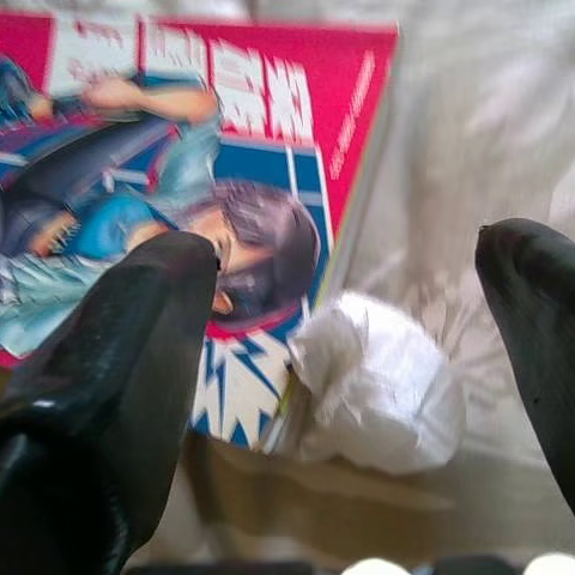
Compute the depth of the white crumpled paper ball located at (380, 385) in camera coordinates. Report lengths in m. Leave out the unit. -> 0.120
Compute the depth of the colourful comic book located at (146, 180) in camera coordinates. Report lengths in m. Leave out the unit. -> 0.174
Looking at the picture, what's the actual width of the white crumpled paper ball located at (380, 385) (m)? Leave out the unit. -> 0.046
